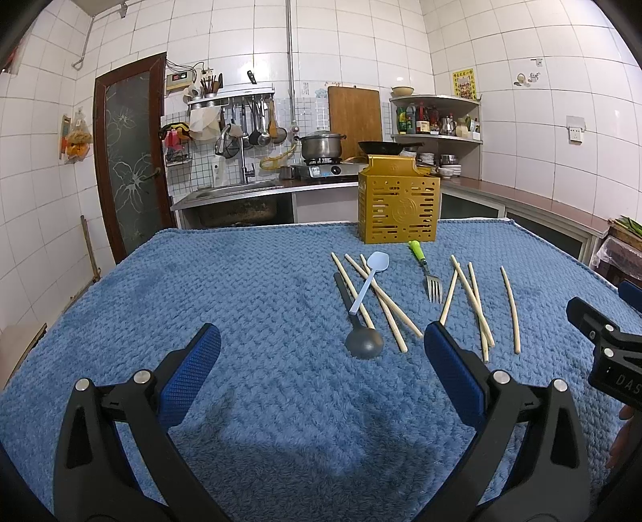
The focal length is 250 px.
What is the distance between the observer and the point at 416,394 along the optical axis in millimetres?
166

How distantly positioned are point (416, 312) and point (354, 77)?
1.940 meters

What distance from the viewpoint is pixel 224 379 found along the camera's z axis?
0.620ft

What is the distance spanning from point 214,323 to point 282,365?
0.106m

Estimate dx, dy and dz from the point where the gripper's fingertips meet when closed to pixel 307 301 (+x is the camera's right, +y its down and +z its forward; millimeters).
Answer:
(-16, 20, 166)

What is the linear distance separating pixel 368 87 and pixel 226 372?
206.7 centimetres

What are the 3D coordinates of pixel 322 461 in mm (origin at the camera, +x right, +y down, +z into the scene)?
(1, 135, 122)

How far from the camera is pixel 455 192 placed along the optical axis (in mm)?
1254

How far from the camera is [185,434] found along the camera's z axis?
13.1 centimetres

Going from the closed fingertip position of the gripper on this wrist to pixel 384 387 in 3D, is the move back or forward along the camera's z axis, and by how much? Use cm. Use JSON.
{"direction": "forward", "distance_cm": 4.8}

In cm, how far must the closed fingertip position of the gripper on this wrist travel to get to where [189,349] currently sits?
7.0

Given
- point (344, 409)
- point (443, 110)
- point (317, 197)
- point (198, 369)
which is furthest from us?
point (443, 110)

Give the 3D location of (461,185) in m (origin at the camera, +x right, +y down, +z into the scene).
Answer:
(0.789, -0.396, 1.195)

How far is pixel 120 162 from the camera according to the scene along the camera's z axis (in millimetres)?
1279

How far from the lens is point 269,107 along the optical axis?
1.438m

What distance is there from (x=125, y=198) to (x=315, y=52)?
179.1 centimetres

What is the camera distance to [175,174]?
4.775 ft

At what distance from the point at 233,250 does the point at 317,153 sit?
41.84 inches

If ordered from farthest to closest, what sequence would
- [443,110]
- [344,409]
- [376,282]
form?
1. [443,110]
2. [376,282]
3. [344,409]

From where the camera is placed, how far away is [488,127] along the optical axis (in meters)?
1.368

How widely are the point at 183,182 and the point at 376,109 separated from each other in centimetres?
155.2

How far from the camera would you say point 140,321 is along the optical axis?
0.834 feet

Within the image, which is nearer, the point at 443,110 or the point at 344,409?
the point at 344,409

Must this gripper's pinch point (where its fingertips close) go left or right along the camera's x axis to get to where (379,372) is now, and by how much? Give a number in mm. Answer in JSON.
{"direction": "right", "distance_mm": 51}

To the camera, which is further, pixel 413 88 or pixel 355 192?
pixel 413 88

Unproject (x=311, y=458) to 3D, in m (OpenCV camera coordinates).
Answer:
(-0.006, 0.135, 0.124)
